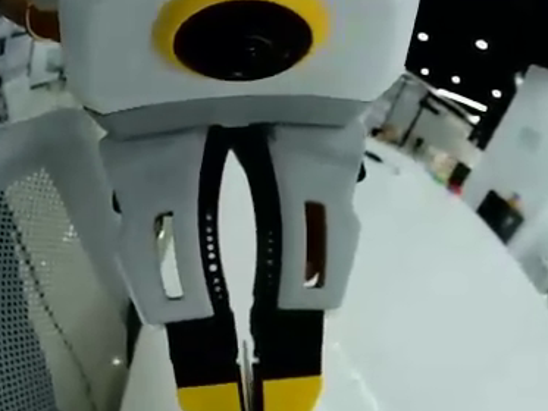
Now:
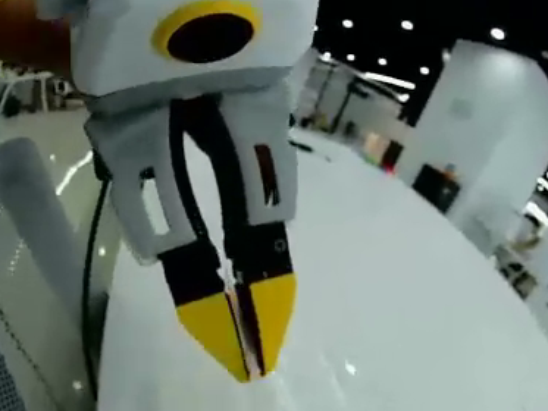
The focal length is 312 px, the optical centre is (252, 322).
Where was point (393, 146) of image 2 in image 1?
[460, 167]
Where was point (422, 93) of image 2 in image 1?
[493, 116]
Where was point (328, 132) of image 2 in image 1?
[397, 145]
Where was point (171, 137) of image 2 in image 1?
moved
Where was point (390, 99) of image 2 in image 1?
[460, 118]
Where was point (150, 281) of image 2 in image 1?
hidden
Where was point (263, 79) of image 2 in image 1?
moved
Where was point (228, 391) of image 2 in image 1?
hidden
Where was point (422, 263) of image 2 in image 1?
[478, 294]
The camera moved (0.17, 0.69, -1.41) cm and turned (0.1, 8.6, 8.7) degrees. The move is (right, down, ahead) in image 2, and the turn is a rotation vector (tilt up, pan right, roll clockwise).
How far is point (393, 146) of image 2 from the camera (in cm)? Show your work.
Match in image 1: (460, 167)
Lens distortion: too large to triangulate
Depth by eye ≈ 263.0 cm
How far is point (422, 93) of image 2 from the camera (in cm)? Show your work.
Match in image 1: (493, 116)
Lens distortion: too large to triangulate
Depth by eye ≈ 213.4 cm
